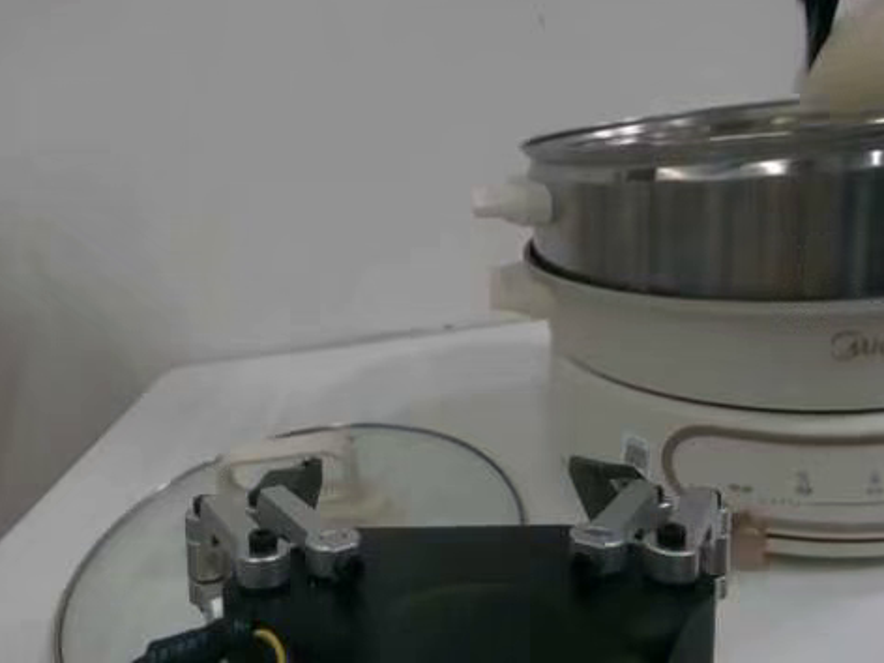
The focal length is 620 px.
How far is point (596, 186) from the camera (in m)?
0.319
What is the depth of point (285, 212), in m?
0.690
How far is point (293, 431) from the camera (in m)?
0.543
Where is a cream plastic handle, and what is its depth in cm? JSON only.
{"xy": [519, 294], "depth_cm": 40.5}
